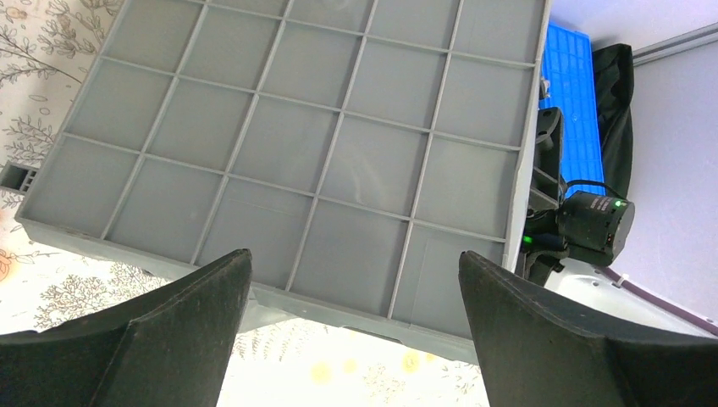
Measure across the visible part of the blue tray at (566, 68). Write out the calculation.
Physical size ≈ 27.8 cm
Edge pixels: (560, 27), (575, 179)
Size in the image = sqrt((575 - 560)^2 + (179 - 27)^2) = 153 px
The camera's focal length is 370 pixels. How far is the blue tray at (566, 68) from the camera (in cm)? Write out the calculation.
Depth = focal length * physical size / size in the image = 370 * 27.8 / 153 = 67.2 cm
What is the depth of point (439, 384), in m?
0.555
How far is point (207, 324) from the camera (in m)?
0.106
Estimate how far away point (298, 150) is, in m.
0.203
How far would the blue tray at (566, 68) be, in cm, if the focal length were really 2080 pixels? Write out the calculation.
Depth = focal length * physical size / size in the image = 2080 * 27.8 / 153 = 377.9 cm
